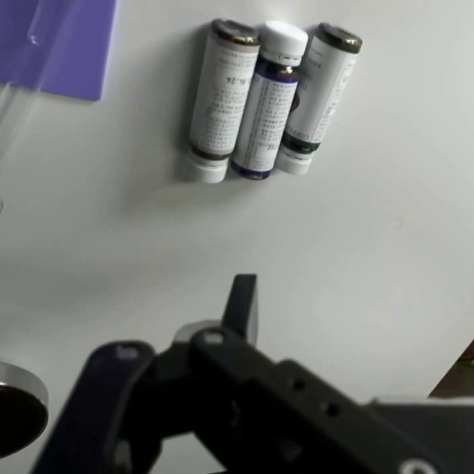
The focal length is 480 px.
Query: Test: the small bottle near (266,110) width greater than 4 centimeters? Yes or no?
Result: no
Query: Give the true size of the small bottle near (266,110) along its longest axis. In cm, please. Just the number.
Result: 8.1
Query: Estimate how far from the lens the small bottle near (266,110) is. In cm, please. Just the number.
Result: 24.5
